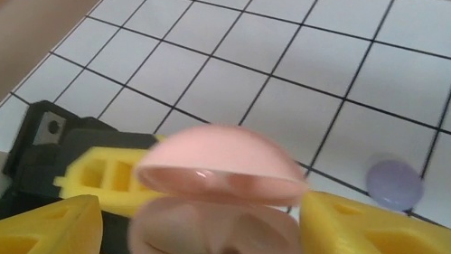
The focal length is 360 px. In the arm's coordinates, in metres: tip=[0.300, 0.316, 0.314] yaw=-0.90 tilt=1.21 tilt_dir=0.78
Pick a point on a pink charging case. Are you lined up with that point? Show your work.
Pink charging case: pixel (215, 230)
Spot straight below the gripper: (205, 218)
Offset right in the image ~ 0.003 m
Offset up in the image ~ -0.003 m
Image right, in the arm's axes = (cos(yaw), sin(yaw)) = (cos(-0.90), sin(-0.90)) = (0.622, -0.783)
Image up, in the arm's axes = (-sin(yaw), cos(yaw)) = (0.783, 0.622)
Move = offset right * image right + offset up * image up = 0.003 * (0.622, -0.783) + (-0.003) * (0.783, 0.622) = (0.000, -0.004) m
Goal = tip + move = (0.300, 0.316) + (0.000, -0.004) = (0.300, 0.312) m
Length of the move = sqrt(0.000**2 + (-0.004)**2) = 0.004 m
Lined up (within 0.02 m)? 0.004 < 0.02, so yes
